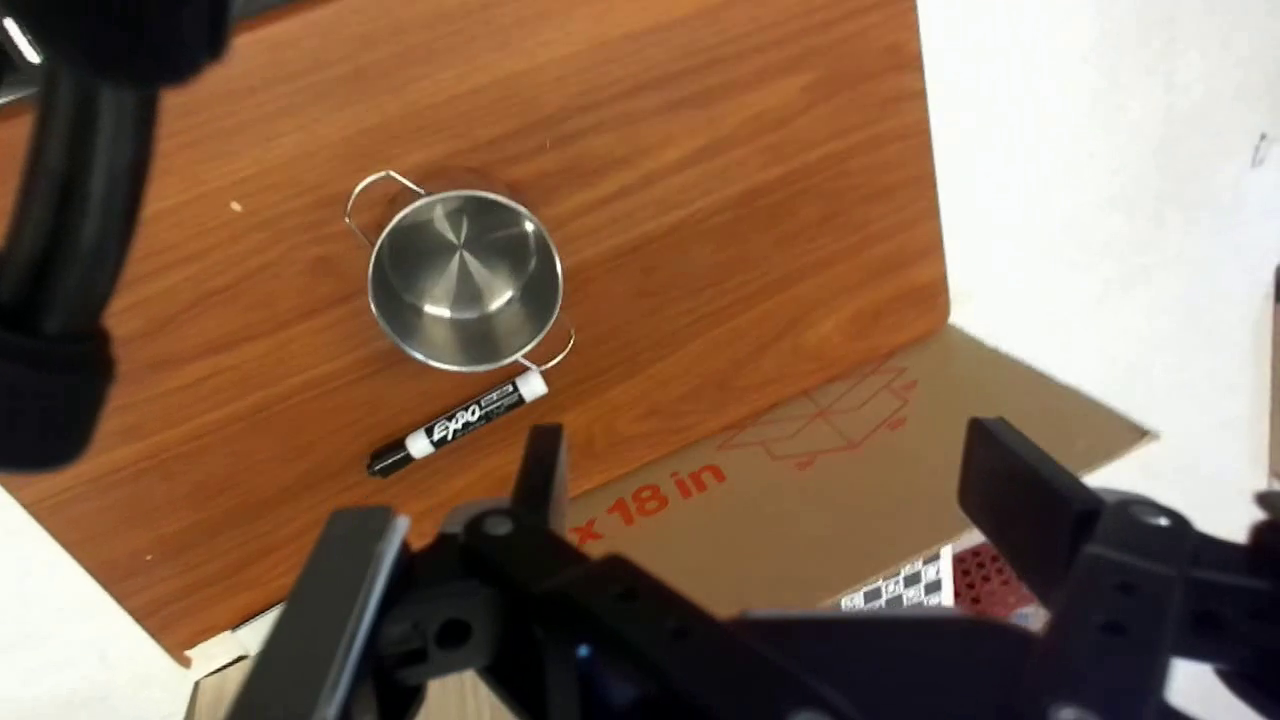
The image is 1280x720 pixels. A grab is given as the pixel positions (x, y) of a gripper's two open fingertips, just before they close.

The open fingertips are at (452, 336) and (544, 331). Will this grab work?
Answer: No

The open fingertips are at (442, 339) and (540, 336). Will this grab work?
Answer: No

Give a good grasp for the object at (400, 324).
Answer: [[354, 300], [413, 289]]

